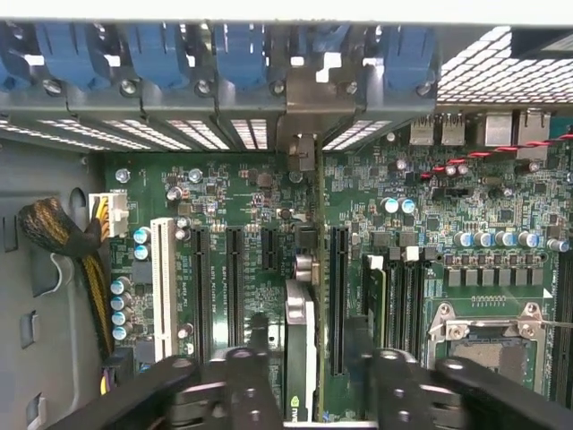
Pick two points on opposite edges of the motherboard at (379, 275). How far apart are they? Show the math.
Actual size ≈ 27.0 cm
Edges: (115, 295), (557, 263)
Apparent size = sqrt((557 - 115)^2 + (295 - 263)^2) = 443 px
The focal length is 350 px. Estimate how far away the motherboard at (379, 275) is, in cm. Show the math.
Depth = focal length * actual size / apparent size = 350 * 27.0 / 443 = 21.3 cm
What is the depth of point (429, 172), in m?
0.189
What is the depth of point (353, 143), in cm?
17.5
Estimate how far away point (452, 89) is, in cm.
15.1
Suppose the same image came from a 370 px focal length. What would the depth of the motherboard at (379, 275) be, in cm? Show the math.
Depth = focal length * actual size / apparent size = 370 * 27.0 / 443 = 22.6 cm
